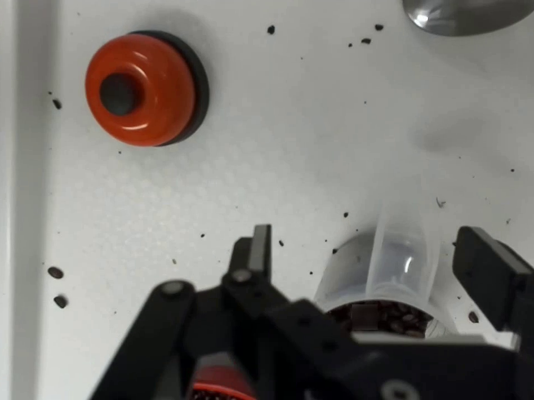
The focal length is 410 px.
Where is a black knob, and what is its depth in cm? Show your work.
Location: (119, 94)
Opposite edges: (119, 73), (119, 115)
Size in the image = 115 - 73 = 42 px
True size: about 2.2 cm
Distance from the camera = focal length * true size / size in the image = 410 * 2.2 / 42 = 21.5 cm
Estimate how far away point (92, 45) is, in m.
0.263
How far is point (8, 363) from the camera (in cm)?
33.9
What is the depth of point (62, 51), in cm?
26.7
